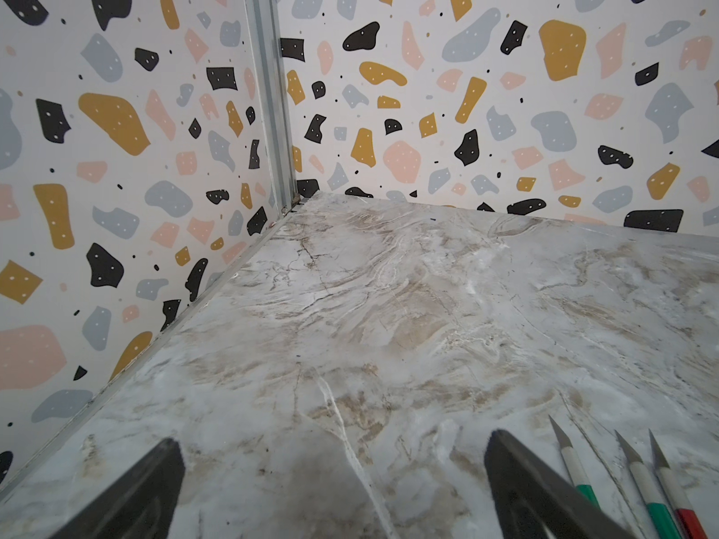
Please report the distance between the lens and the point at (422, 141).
~0.459 metres
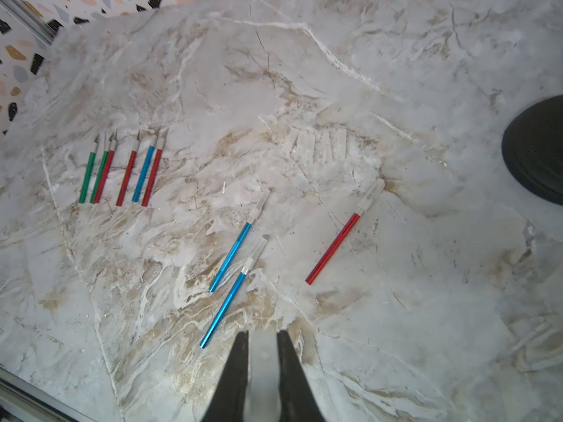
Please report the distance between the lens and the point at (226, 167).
~0.349 metres
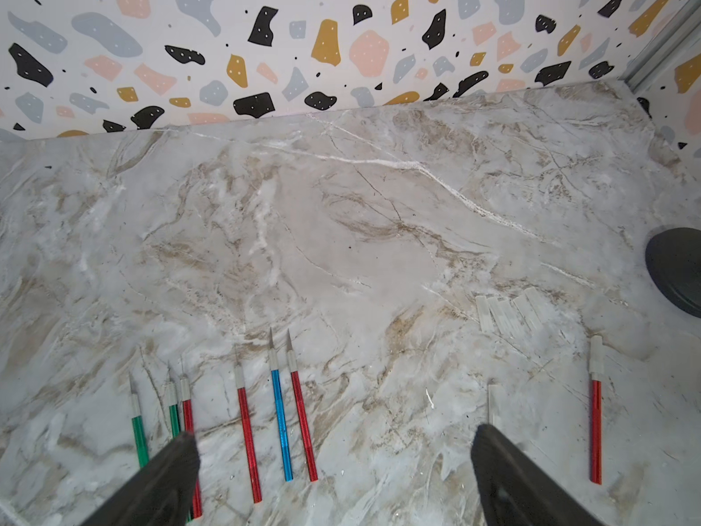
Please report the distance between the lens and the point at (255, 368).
~0.304 metres
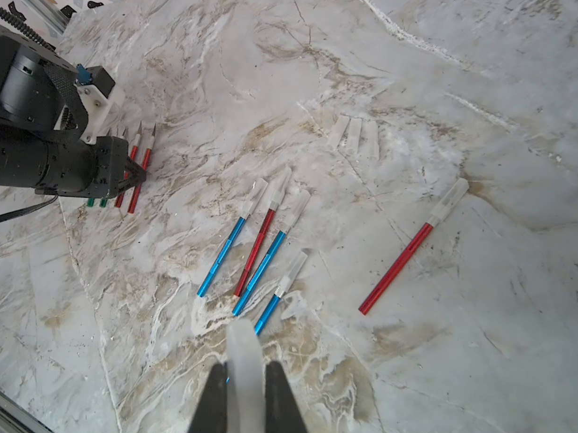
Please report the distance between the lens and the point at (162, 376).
~0.331 metres
